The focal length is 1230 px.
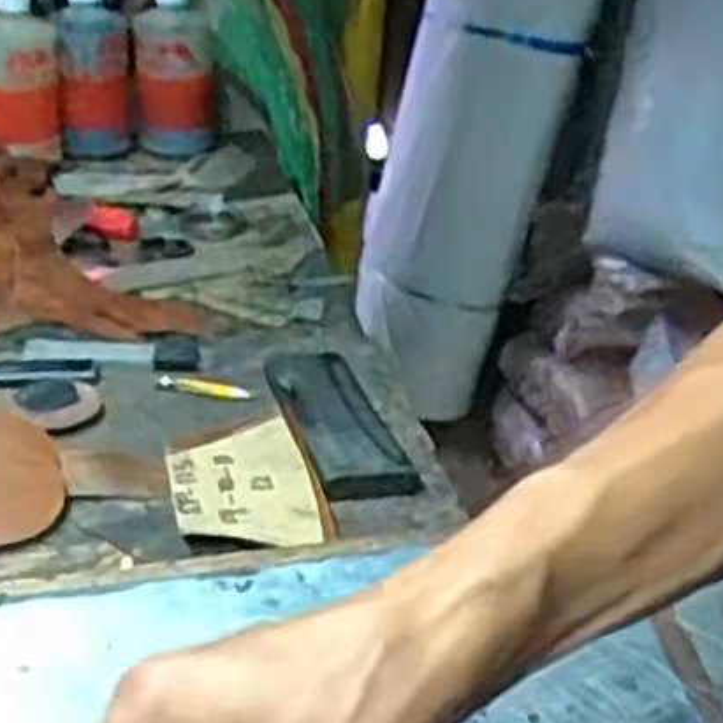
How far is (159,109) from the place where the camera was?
1.173 meters

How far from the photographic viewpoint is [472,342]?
2.385m

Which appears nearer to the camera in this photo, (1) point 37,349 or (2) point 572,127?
(1) point 37,349

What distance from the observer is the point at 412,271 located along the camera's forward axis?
2274 mm

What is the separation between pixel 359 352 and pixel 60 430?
8.61 inches

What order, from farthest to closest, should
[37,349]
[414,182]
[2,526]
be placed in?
1. [414,182]
2. [37,349]
3. [2,526]

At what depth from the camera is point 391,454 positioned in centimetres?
68.6

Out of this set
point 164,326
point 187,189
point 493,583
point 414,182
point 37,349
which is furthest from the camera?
point 414,182

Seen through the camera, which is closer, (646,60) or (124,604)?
(124,604)

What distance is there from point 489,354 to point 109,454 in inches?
68.67

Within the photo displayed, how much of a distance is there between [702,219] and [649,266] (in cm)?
11.2

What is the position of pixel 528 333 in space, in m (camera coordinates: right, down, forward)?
(0.320, -0.053, 2.387)

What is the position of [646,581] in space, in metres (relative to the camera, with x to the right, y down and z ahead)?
(0.082, 0.064, 0.358)

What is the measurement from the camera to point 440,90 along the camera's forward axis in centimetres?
216.6

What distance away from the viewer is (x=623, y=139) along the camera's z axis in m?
2.008

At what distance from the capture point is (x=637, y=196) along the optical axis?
6.683 ft

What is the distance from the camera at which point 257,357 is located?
79.8 centimetres

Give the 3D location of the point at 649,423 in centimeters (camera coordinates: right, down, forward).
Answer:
(8.6, 1.8, 37.2)

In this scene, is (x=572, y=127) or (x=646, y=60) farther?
(x=572, y=127)

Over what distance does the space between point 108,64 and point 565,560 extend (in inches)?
35.37

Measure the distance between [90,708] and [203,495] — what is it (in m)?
0.164

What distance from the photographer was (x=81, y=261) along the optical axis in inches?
37.34

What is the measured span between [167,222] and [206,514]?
0.456m
